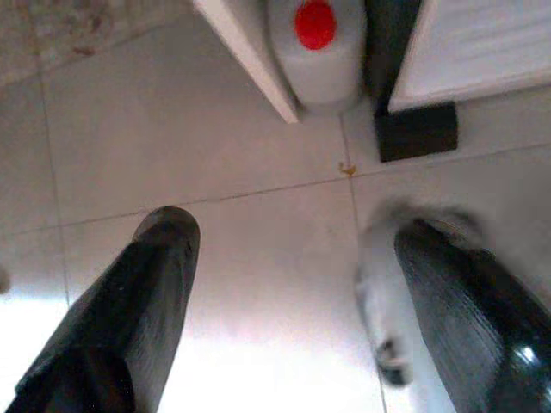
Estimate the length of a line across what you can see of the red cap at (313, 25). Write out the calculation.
True size ~ 3.9 cm
Edges: (294, 25), (336, 25)
Size in the image = 336 - 294 = 42 px
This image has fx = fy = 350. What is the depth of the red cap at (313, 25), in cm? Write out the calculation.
Depth = focal length * true size / size in the image = 350 * 3.9 / 42 = 32.5 cm
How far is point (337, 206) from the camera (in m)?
0.567
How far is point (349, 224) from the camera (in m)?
0.562
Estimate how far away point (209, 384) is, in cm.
62.0
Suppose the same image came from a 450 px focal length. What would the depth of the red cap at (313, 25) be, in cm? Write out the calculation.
Depth = focal length * true size / size in the image = 450 * 3.9 / 42 = 41.8 cm
